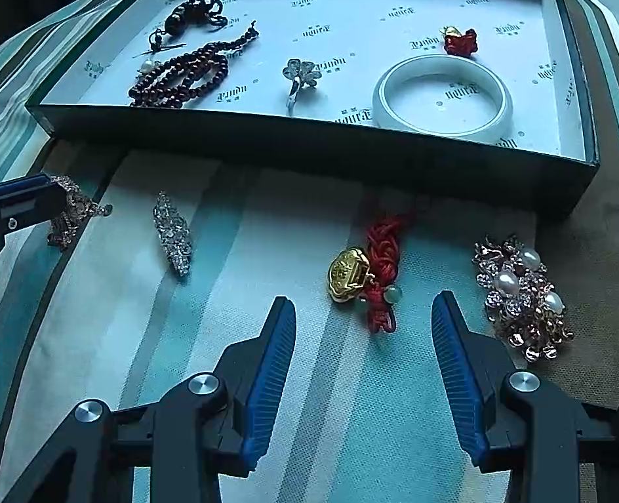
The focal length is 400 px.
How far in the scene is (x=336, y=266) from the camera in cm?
15.2

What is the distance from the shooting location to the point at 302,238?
16.6 centimetres

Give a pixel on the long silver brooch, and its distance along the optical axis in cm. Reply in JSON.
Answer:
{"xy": [173, 234], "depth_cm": 17.2}

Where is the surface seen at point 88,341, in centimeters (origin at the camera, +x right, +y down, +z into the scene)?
(-10.4, 4.4, 16.4)

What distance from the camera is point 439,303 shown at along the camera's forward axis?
11.4 cm

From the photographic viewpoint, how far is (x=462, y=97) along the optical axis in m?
0.183

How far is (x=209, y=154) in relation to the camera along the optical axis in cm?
19.4

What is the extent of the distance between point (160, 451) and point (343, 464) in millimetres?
78

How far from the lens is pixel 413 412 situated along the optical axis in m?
0.126

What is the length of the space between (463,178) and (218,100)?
0.486 feet

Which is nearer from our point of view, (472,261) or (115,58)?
(472,261)

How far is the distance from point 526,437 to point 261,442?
0.054 meters

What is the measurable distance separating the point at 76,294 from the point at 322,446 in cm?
13.8

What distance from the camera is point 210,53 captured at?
0.218 meters

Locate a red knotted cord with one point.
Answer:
(385,256)

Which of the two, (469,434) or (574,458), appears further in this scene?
(469,434)

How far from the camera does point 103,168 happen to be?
21.6cm

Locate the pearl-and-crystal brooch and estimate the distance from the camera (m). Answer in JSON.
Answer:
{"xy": [524, 292], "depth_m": 0.121}

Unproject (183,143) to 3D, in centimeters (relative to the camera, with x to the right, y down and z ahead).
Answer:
(-6.5, -5.3, 19.2)

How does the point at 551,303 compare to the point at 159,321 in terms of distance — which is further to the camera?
the point at 159,321
